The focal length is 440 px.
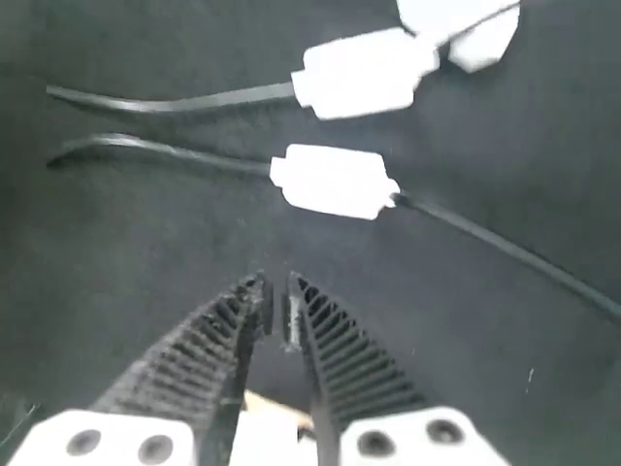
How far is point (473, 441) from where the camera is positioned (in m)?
0.074

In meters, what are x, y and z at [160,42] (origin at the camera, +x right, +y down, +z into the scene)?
(-0.074, -0.094, 0.226)

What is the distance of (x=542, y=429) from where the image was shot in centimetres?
27.0

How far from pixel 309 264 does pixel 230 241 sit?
4.6 cm

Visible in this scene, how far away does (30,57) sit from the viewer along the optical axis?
228 millimetres

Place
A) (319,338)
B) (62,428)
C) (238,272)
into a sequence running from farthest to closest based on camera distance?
(238,272)
(319,338)
(62,428)

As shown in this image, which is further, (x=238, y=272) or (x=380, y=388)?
(x=238, y=272)

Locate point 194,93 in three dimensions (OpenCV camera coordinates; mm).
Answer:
(-58, -70, 231)

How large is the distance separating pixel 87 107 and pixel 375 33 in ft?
0.504

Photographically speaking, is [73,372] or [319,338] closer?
[319,338]

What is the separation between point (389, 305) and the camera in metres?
0.255

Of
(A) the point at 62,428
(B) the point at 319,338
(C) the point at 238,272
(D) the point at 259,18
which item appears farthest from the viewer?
(C) the point at 238,272

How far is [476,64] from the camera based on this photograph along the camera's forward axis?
22.5 cm

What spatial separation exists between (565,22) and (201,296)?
24.1 centimetres

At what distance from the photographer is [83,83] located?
23.0 cm

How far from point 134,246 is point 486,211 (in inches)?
7.74

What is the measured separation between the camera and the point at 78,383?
0.871 feet

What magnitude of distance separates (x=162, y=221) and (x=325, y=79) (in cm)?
11.7

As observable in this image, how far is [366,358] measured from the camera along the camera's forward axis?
9.6 cm

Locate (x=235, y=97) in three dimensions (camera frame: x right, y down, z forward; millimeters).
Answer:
(-36, -68, 231)

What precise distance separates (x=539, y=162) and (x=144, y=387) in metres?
0.228

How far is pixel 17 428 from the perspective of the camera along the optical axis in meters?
0.271
